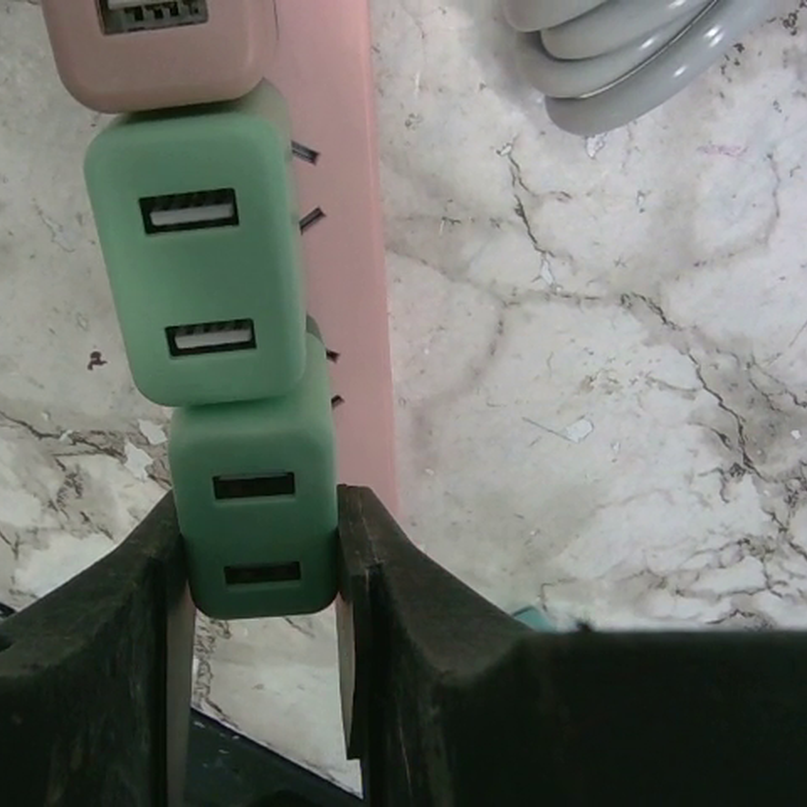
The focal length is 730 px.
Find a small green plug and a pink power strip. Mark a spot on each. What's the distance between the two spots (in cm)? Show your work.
Small green plug: pixel (254, 458), depth ≈ 11.3 cm
Pink power strip: pixel (363, 202), depth ≈ 13.9 cm
Gap across the image ≈ 5.1 cm
Depth gap = 13.9 - 11.3 = 2.6 cm
Straight-line distance = √(gap across the image² + depth gap²) = √(5.1² + 2.6²) = 5.7 cm
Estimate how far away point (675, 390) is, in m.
0.197
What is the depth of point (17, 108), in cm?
15.4
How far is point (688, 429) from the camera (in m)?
0.203
